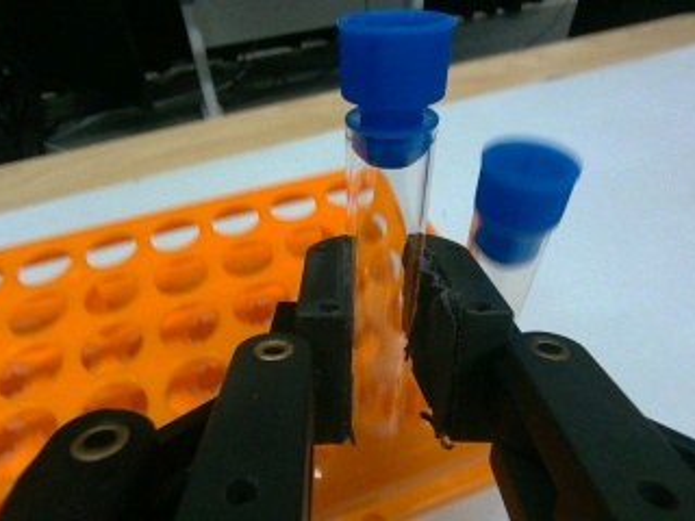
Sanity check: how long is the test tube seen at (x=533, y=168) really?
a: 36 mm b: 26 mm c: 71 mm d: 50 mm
b
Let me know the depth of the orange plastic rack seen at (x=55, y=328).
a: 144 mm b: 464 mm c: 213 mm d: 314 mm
a
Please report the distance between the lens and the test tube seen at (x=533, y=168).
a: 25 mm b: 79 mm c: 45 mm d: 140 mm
b
